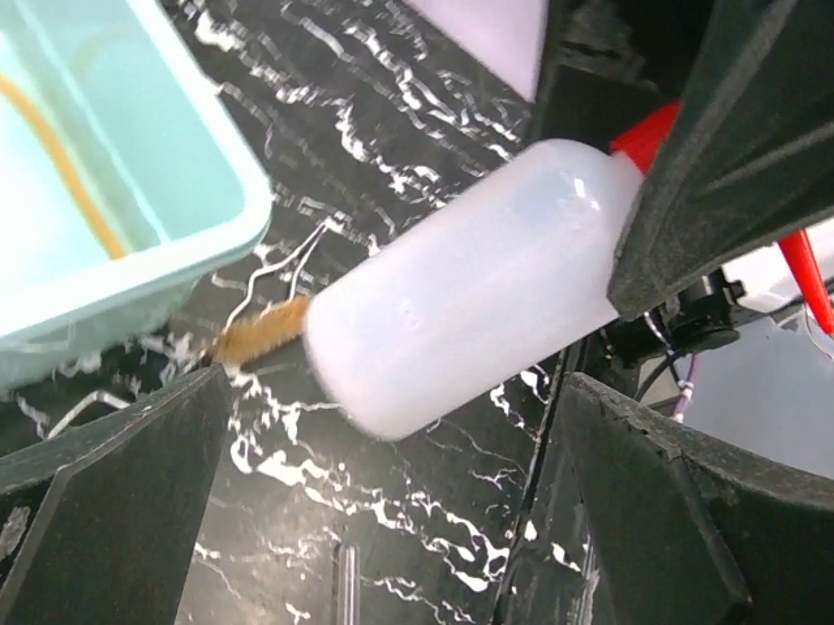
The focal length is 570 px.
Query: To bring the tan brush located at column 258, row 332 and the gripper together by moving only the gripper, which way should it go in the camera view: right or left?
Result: Left.
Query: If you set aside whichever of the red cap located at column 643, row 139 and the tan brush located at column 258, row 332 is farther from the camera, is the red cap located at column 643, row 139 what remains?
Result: Yes.
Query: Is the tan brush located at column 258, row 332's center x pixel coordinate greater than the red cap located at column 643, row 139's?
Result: No.
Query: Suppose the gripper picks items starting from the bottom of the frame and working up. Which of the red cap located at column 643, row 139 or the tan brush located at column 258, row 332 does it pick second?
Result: The red cap.
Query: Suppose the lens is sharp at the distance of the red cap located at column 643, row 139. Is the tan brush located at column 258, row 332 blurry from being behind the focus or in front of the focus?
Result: Behind the focus.
